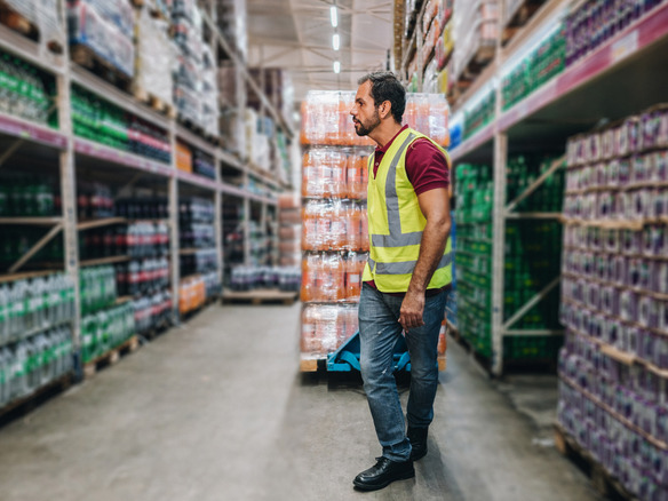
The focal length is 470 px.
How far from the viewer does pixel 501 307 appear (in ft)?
18.3

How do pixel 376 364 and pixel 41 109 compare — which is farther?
pixel 41 109

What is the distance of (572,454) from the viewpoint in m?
3.79

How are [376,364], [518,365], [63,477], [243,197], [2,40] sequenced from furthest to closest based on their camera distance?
[243,197]
[518,365]
[2,40]
[63,477]
[376,364]

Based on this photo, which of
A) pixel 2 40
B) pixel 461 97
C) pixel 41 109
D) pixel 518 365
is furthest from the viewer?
pixel 461 97

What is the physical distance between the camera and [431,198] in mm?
634

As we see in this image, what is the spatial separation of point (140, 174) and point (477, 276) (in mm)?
5589

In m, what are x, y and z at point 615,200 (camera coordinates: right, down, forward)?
(1.97, -0.35, 3.29)

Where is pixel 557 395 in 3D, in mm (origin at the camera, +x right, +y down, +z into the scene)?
(2420, 1565, 5098)

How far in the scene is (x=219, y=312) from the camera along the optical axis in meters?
9.69

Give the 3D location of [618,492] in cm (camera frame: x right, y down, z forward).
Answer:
(193, 164, 319)

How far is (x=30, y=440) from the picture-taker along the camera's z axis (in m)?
3.92

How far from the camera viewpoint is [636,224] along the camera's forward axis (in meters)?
2.98

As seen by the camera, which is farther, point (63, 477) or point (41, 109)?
point (41, 109)

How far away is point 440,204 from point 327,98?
0.78 feet

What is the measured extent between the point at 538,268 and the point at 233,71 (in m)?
8.60

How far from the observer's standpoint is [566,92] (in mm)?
3768

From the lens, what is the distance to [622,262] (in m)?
3.19

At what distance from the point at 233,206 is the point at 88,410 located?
987cm

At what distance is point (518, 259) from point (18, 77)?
5591 mm

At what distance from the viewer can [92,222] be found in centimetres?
573

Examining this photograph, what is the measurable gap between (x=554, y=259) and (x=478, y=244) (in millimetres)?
957
